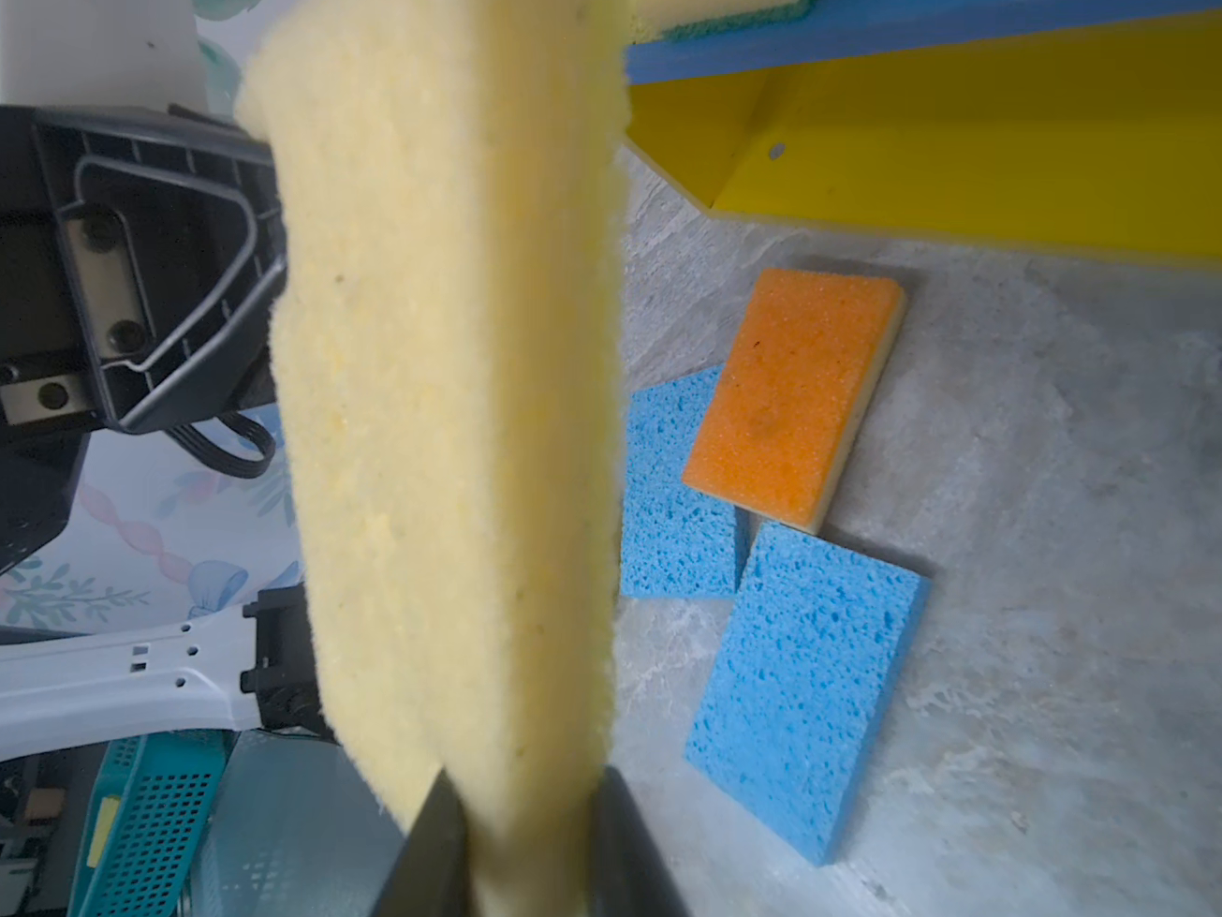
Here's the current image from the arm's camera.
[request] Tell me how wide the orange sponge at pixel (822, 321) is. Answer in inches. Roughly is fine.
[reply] 3 in
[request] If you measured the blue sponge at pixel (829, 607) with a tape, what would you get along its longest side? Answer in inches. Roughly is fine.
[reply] 5 in
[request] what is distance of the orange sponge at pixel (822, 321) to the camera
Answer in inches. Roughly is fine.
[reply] 12 in
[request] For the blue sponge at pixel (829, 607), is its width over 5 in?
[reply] no
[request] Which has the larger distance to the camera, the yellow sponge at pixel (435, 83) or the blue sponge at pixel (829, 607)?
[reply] the blue sponge
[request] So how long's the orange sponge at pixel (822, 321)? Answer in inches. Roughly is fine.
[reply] 5 in
